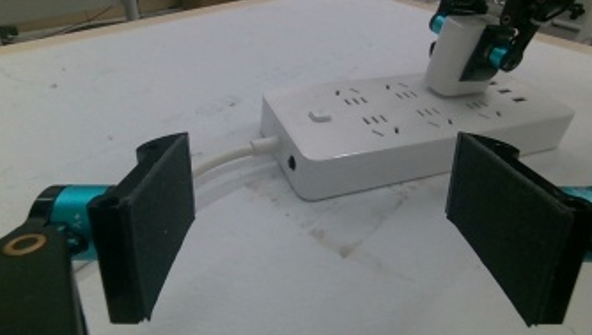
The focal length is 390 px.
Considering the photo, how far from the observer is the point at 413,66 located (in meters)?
0.401

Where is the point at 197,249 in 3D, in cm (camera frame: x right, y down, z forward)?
(-4.9, 4.0, 19.0)

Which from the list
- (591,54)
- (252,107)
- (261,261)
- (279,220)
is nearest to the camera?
(261,261)

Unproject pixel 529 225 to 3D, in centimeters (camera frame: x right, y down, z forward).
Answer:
(4.7, 1.2, 7.9)

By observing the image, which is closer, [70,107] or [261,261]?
[261,261]

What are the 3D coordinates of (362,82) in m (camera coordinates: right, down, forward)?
(0.050, -0.065, 0.290)

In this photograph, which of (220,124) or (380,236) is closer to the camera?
(380,236)

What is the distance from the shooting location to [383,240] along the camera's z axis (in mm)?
206

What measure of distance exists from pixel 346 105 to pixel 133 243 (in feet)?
0.673

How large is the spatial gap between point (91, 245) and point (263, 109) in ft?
0.638

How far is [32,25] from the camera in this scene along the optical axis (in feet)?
6.458

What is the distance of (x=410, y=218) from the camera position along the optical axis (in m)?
0.220

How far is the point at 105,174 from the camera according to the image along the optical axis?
0.228m

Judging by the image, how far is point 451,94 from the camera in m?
0.280

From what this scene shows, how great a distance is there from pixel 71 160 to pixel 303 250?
0.513 ft

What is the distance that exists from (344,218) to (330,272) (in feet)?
0.125

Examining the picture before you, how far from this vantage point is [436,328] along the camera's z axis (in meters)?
0.168

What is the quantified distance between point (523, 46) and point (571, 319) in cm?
15.9

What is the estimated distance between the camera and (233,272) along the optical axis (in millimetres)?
181

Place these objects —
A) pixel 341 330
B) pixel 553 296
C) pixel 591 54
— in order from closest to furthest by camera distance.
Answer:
pixel 553 296 → pixel 341 330 → pixel 591 54

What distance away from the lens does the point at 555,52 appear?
477mm

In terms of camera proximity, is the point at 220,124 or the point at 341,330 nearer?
the point at 341,330

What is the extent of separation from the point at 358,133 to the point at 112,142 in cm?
16.2
